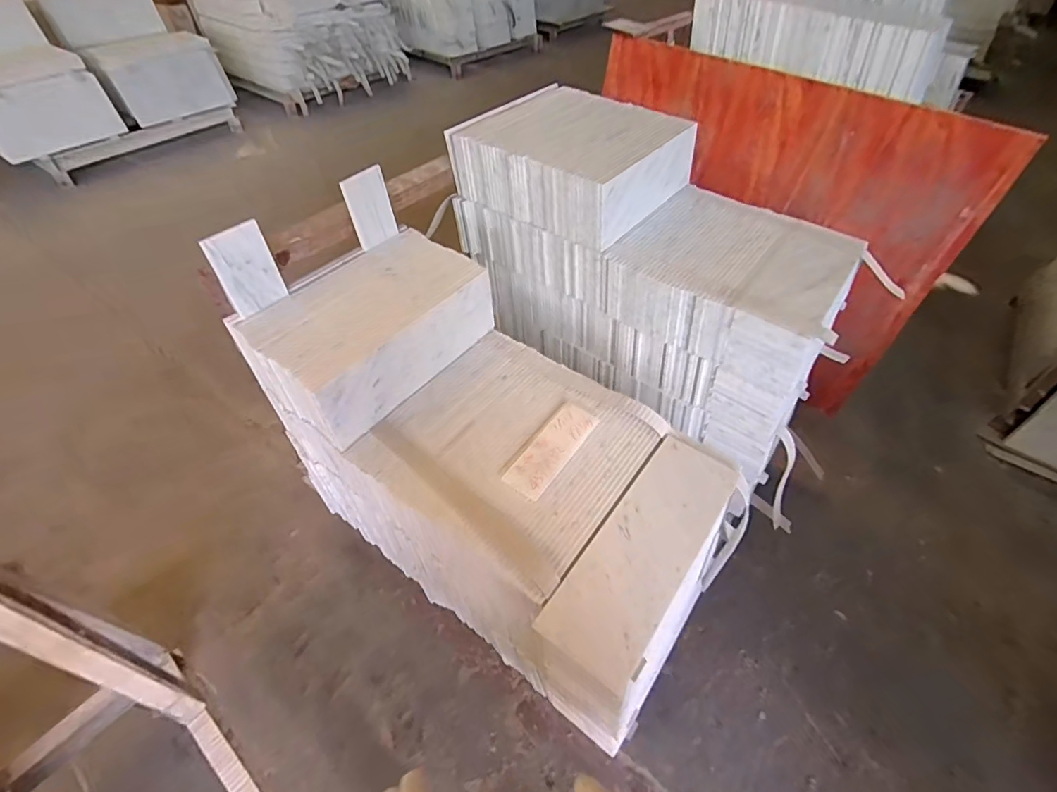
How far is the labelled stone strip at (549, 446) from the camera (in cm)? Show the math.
Opposite edges: (584, 409), (517, 492)
True span: about 20.4 cm
Span in pixels = sqrt((584 - 517)^2 + (492 - 409)^2) = 107 px
Focal length: about 490 px
Depth = focal length * true span / span in pixels = 490 * 20.4 / 107 = 93.4 cm
